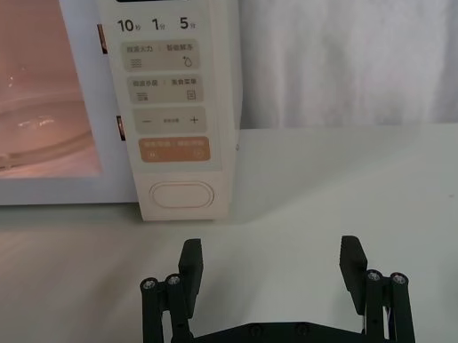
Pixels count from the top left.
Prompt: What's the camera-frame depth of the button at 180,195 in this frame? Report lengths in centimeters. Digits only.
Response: 31.1

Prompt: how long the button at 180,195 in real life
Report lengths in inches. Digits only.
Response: 2.2

